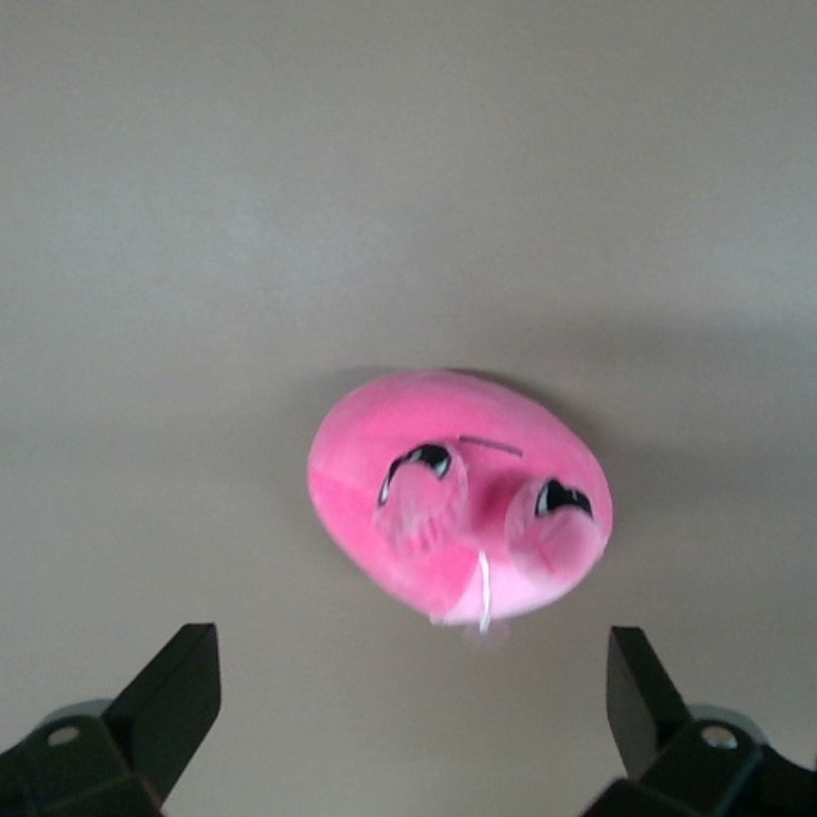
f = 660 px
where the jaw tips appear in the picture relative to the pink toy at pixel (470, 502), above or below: below
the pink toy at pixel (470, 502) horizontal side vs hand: right
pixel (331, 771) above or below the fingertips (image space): below
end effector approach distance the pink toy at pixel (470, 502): 0.17 m
